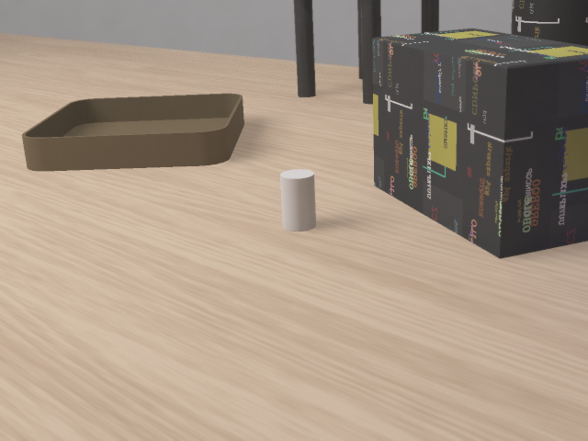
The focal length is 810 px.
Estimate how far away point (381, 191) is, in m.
0.463
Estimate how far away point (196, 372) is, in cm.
27.9
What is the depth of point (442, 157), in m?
0.393
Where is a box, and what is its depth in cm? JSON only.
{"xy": [485, 135], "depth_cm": 35.5}
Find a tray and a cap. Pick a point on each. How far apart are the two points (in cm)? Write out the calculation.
Tray: pixel (137, 121), depth ≈ 65.9 cm
Cap: pixel (298, 199), depth ≈ 40.1 cm
Difference across the image ≈ 14.7 cm
Depth difference = 65.9 - 40.1 = 25.8 cm
Straight-line distance = √(difference across the image² + depth difference²) = √(14.7² + 25.8²) = 29.7 cm
